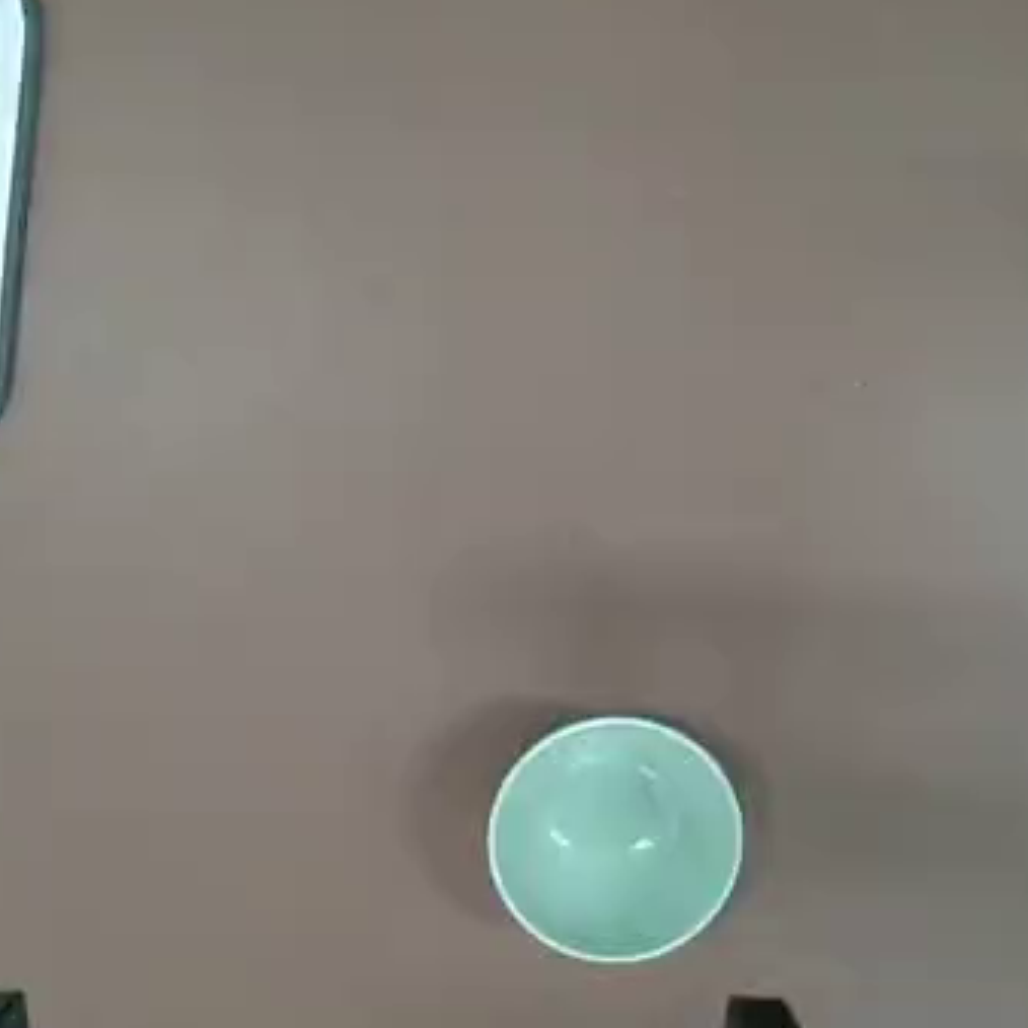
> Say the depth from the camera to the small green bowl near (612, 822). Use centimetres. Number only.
59.4
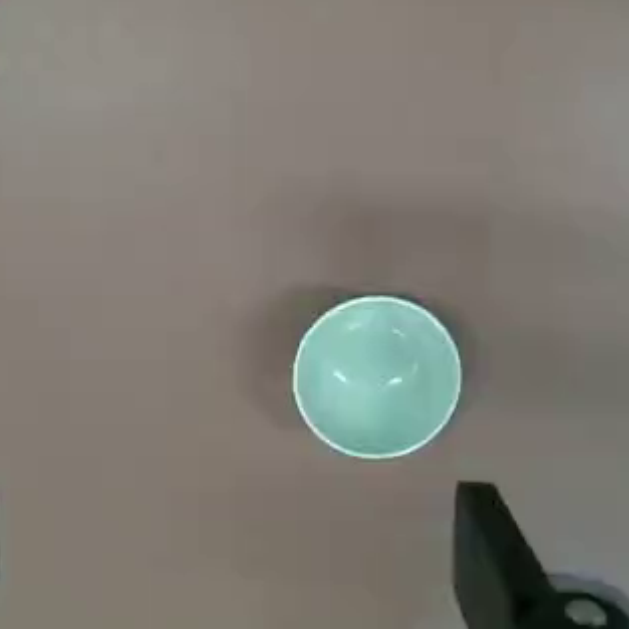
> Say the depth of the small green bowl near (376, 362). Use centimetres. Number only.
59.4
